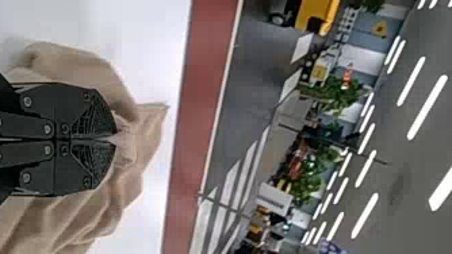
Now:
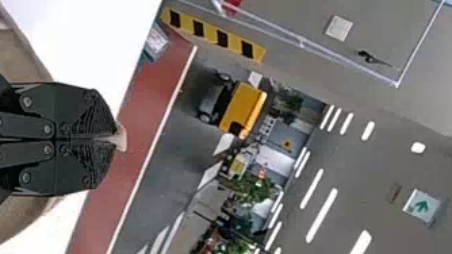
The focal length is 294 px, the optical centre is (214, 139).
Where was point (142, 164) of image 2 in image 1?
[221, 81]
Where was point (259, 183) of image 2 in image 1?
[344, 86]
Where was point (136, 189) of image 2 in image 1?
[219, 108]
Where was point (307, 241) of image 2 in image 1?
[409, 138]
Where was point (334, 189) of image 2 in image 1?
[443, 76]
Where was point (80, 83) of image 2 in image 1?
out of view
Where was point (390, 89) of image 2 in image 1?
out of view
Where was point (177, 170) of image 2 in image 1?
[257, 84]
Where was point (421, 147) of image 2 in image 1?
out of view
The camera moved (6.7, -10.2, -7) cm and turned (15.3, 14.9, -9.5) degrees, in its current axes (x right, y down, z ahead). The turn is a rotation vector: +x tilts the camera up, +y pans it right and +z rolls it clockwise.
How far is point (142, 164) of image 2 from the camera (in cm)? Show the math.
Same point in image 1: (221, 81)
Lens distortion: small
Corrected for the turn = (221, 81) rotated by (-15.3, -14.9, 9.5) degrees = (147, 155)
Shift in y = 155 - 164 = -9 px, too small to triangulate
Depth ≈ 321.9 cm
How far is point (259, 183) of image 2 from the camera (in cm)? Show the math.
Same point in image 1: (344, 86)
Lens distortion: small
Corrected for the turn = (344, 86) rotated by (-15.3, -14.9, 9.5) degrees = (260, 181)
Shift in y = 181 - 183 = -2 px, too small to triangulate
Depth ≈ 933.8 cm
